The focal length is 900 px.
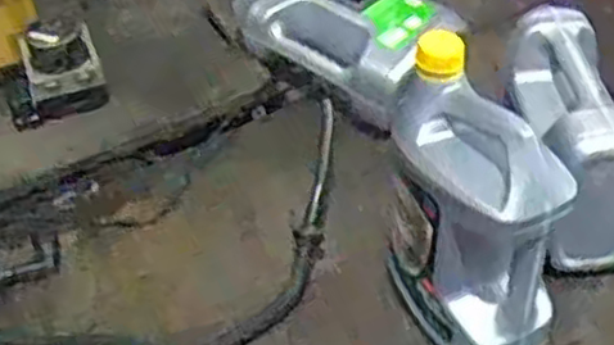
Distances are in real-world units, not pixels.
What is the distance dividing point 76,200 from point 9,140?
0.122 meters

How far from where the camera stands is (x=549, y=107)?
101.0 cm

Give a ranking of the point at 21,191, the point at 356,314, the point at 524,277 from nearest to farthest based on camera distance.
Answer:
the point at 524,277 < the point at 356,314 < the point at 21,191

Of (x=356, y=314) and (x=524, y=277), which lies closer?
(x=524, y=277)

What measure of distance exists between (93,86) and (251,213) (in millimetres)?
271

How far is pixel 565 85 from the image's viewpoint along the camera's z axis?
0.984 metres

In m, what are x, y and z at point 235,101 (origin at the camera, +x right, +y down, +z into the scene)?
(-0.096, -0.096, 1.223)

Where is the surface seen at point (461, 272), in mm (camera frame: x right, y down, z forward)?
(156, 101, 895)

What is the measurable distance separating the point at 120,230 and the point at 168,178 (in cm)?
9.5

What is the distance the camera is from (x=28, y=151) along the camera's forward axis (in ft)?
3.867

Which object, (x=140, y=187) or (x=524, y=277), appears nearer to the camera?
(x=524, y=277)

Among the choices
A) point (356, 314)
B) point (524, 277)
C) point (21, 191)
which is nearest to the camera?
point (524, 277)

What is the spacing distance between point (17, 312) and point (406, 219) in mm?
463

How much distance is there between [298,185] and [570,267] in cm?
35.9

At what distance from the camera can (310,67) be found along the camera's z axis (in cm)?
122.4

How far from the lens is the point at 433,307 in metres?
0.909

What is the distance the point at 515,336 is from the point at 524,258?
108 mm

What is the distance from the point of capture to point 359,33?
118.8 centimetres

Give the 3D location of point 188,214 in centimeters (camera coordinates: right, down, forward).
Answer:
(-14.6, 5.2, 112.7)

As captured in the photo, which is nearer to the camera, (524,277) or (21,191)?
(524,277)

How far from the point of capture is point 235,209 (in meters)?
1.136

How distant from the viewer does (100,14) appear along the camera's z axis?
1348 mm

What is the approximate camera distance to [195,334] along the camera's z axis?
990 millimetres
